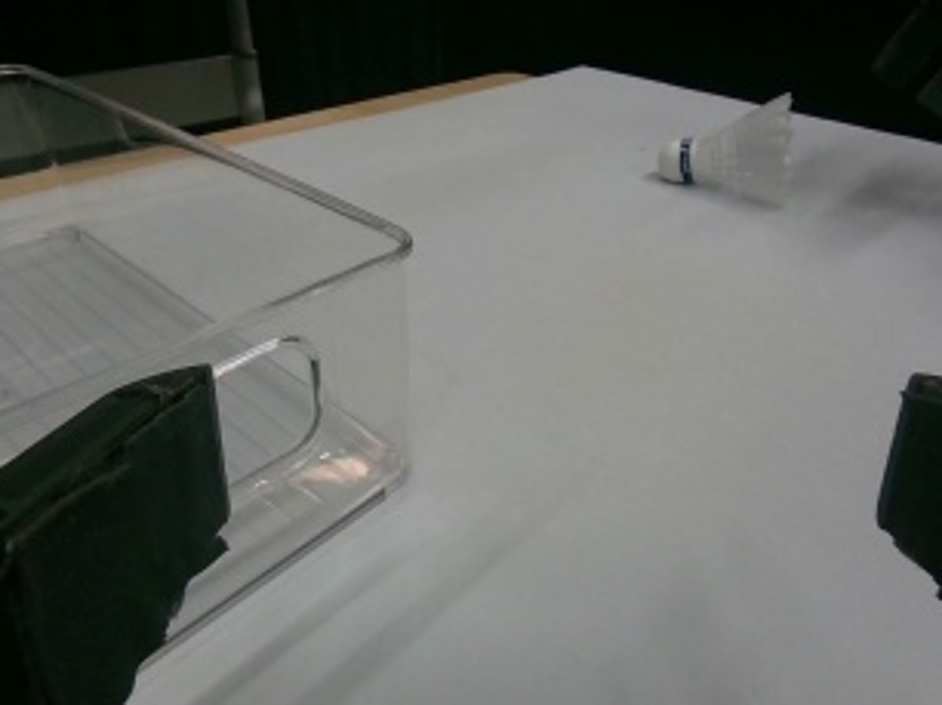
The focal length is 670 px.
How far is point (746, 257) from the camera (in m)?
0.344
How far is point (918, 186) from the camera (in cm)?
44.5
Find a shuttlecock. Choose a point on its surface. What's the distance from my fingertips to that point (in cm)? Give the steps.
Where the fingertips would meet: pixel (546, 414), depth ≈ 11.4 cm
Shuttlecock: pixel (737, 149), depth ≈ 41.0 cm
Forward = object depth - fingertip depth = 41.0 - 11.4 = 29.6 cm
Right of the fingertips ≈ 14.3 cm
Down from the fingertips ≈ -14.4 cm
Distance = sqrt(forward^2 + right^2 + down^2) = sqrt(29.6^2 + 14.3^2 + (-14.4)^2) = 35.9 cm
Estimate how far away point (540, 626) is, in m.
0.168
